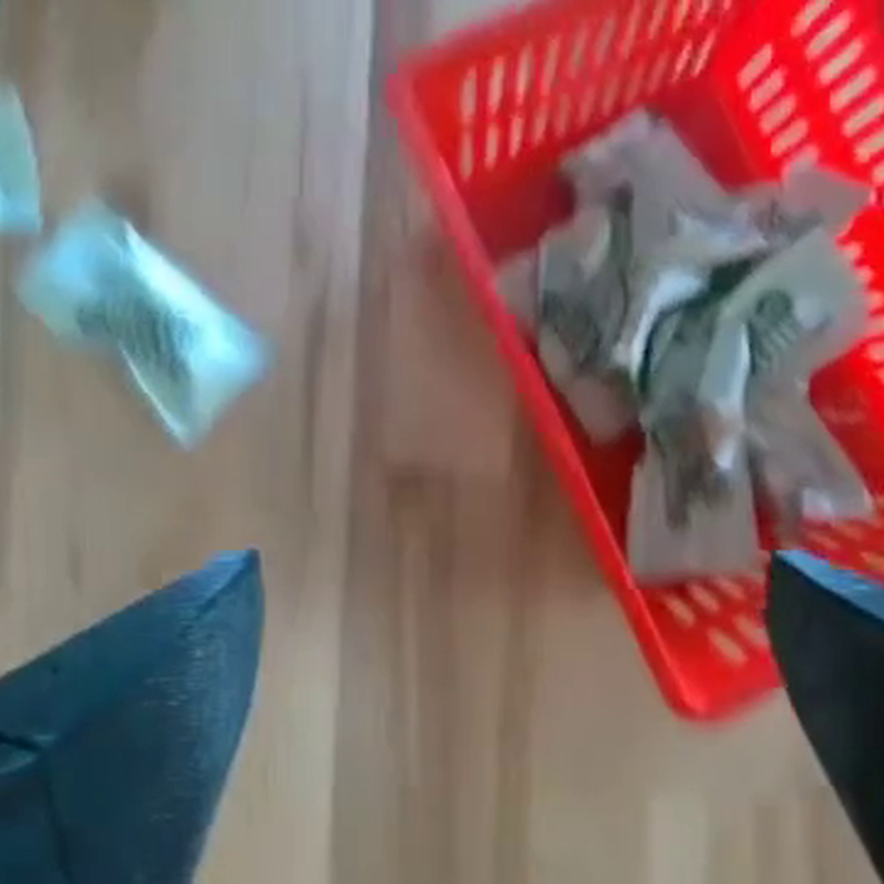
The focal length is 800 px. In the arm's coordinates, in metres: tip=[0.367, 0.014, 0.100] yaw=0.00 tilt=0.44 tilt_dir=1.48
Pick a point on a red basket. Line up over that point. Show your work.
Red basket: pixel (789, 82)
Where the gripper would land: (470, 545)
Gap right in the picture ~ 0.079 m
Gap up in the picture ~ 0.119 m
Picture right, in the arm's axes = (cos(yaw), sin(yaw)) = (cos(0.00), sin(0.00)) = (1.000, 0.000)
Picture up, in the arm's axes = (-sin(yaw), cos(yaw)) = (0.000, 1.000)
Move = gap right * picture right + gap up * picture up = 0.079 * (1.000, 0.000) + 0.119 * (0.000, 1.000) = (0.079, 0.119) m
Target = tip + move = (0.367, 0.014) + (0.079, 0.119) = (0.446, 0.133) m
Distance to move = sqrt(0.079**2 + 0.119**2) = 0.143 m
Lined up already (within 0.02 m)? 0.143 >= 0.02, so no
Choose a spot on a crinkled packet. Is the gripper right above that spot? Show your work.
Crinkled packet: pixel (111, 295)
Where the gripper would land: (470, 545)
Gap right in the picture ~ -0.095 m
Gap up in the picture ~ 0.065 m
Picture right, in the arm's axes = (cos(yaw), sin(yaw)) = (cos(0.00), sin(0.00)) = (1.000, 0.000)
Picture up, in the arm's axes = (-sin(yaw), cos(yaw)) = (0.000, 1.000)
Move = gap right * picture right + gap up * picture up = -0.095 * (1.000, 0.000) + 0.065 * (0.000, 1.000) = (-0.095, 0.065) m
Target = tip + move = (0.367, 0.014) + (-0.095, 0.065) = (0.272, 0.079) m
Distance to move = sqrt((-0.095)**2 + 0.065**2) = 0.115 m
Lined up (within 0.02 m)? 0.115 >= 0.02, so no
